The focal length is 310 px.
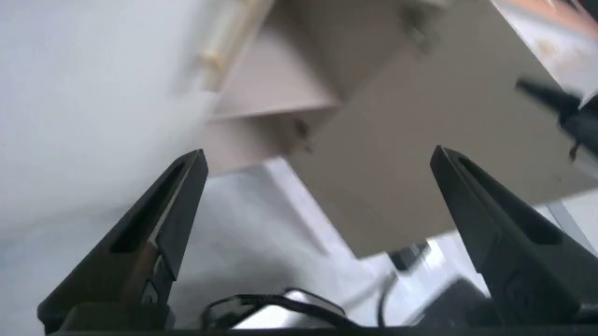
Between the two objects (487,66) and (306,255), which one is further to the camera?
(306,255)

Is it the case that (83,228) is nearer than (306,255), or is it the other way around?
(83,228)

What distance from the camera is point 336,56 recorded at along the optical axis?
74.9 centimetres

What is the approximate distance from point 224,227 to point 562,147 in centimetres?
79.4

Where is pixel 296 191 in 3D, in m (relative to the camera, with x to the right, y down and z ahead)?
(-0.008, 0.072, 1.105)

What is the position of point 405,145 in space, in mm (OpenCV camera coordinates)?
(238, -60, 685)

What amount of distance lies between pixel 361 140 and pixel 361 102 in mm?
96

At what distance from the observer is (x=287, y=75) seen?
62.3 cm

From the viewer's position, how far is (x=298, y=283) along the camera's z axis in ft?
3.130

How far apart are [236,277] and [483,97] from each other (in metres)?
0.735

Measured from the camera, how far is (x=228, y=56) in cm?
31.8

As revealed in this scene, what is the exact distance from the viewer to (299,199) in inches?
43.22

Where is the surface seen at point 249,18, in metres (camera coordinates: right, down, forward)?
(-0.044, -0.140, 0.277)

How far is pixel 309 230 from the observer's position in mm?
1072

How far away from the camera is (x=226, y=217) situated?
3.020 ft

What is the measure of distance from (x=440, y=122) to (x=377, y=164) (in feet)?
0.624

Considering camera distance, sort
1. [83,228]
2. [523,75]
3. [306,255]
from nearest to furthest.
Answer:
[523,75]
[83,228]
[306,255]

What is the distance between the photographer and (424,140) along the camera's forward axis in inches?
25.51

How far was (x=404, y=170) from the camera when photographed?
709 mm

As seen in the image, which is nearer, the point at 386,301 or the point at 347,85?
the point at 347,85

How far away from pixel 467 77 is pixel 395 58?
15.1 cm

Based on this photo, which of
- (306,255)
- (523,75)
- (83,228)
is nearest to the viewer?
(523,75)

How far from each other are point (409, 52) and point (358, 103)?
0.541 feet
